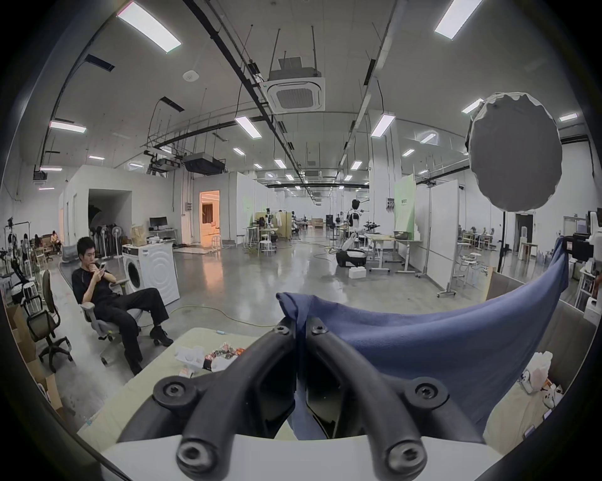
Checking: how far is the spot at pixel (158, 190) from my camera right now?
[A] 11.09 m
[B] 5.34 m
B
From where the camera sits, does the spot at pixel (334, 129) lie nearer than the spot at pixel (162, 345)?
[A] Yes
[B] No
B
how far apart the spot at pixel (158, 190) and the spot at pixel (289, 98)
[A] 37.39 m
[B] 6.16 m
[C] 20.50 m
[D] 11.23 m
B
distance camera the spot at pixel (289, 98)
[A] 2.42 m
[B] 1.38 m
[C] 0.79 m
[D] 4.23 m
A
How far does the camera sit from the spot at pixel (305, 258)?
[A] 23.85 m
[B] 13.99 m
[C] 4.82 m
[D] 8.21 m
C
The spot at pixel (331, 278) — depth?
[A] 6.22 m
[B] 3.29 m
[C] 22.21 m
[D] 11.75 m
B
